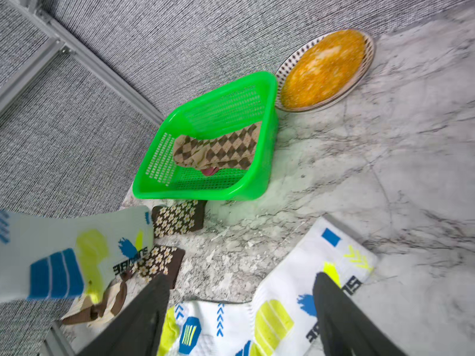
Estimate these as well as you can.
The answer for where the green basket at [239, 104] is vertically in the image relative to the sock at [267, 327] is up.
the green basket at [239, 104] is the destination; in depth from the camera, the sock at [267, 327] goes farther
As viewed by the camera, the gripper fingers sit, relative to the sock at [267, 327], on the left.
